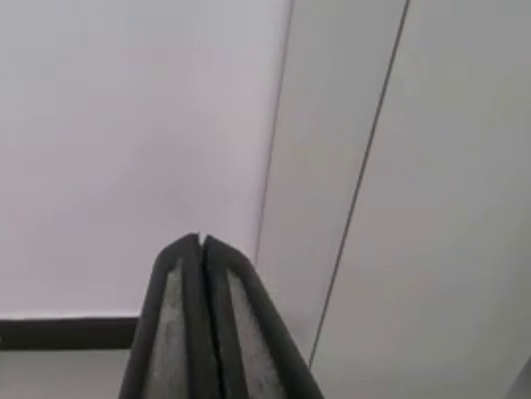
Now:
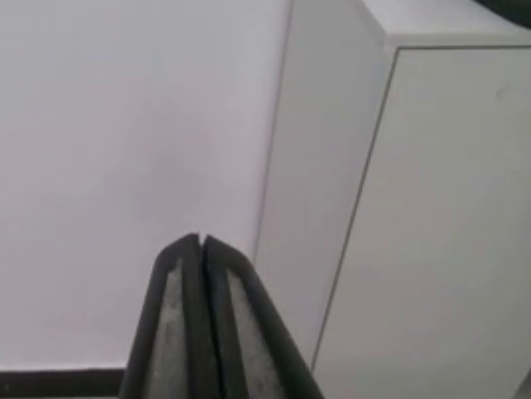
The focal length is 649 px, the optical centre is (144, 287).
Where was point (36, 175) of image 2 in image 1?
[29, 91]
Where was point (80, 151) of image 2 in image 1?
[77, 62]
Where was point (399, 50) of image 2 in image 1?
out of view
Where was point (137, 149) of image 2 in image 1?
[139, 60]
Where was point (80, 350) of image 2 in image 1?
[77, 297]
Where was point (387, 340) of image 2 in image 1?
[417, 250]
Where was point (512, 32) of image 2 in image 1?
out of view
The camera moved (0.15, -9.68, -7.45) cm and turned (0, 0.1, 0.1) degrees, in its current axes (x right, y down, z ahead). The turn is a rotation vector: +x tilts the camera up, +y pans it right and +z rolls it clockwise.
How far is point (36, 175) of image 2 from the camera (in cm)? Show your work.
In image 1: (29, 91)
Lens distortion: small
Corrected for the turn = (29, 91) rotated by (0, -0.1, -0.1) degrees = (27, 91)
Shift in y = 91 − 175 = -84 px
Pixels from centre = 91 − 287 = -196 px
Depth = (focal length × move down − pixels from centre × move ahead) / shift = (649 × (-9.68) − (-196) × (-7.45)) / (-84) = (-6282.32 − 1460.2) / (-84) = -7742.52 / (-84) = 92.2 cm
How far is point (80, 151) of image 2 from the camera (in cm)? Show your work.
In image 1: (77, 62)
Lens distortion: small
Corrected for the turn = (77, 62) rotated by (0, -0.1, -0.1) degrees = (75, 62)
Shift in y = 62 − 151 = -89 px
Pixels from centre = 62 − 287 = -225 px
Depth = (focal length × move down − pixels from centre × move ahead) / shift = (649 × (-9.68) − (-225) × (-7.45)) / (-89) = (-6282.32 − 1676.25) / (-89) = -7958.57 / (-89) = 89.4 cm
